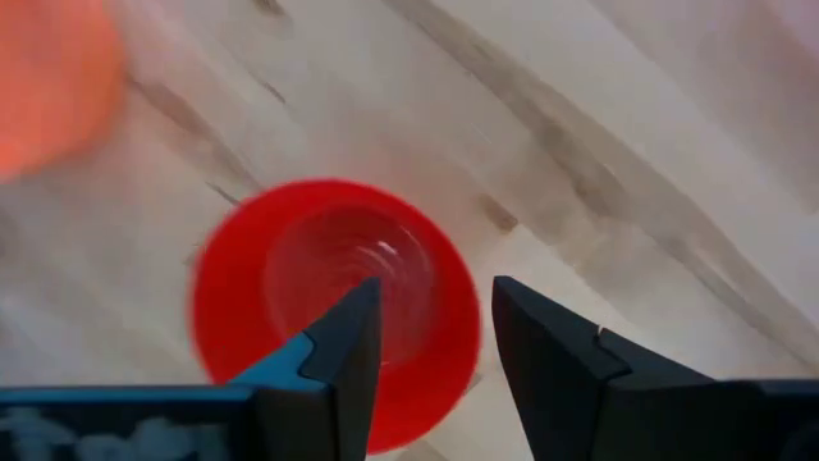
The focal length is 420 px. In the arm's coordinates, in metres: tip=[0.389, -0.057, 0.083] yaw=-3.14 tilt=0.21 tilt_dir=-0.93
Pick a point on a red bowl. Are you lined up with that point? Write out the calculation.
Red bowl: at (260, 260)
Spot straight below the gripper: (453, 231)
Error right in the image ~ -0.089 m
Error up in the image ~ -0.013 m
Image right, in the arm's axes = (cos(yaw), sin(yaw)) = (cos(-3.14), sin(-3.14)) = (-1.000, -0.002)
Image up, in the arm's axes = (-sin(yaw), cos(yaw)) = (0.002, -1.000)
Move = error right * image right + error up * image up = -0.089 * (-1.000, -0.002) + (-0.013) * (0.002, -1.000) = (0.089, 0.013) m
Target = tip + move = (0.389, -0.057) + (0.089, 0.013) = (0.478, -0.044) m
Length of the move = sqrt(0.089**2 + 0.013**2) = 0.090 m
Lined up (within 0.02 m)? 0.090 >= 0.02, so no
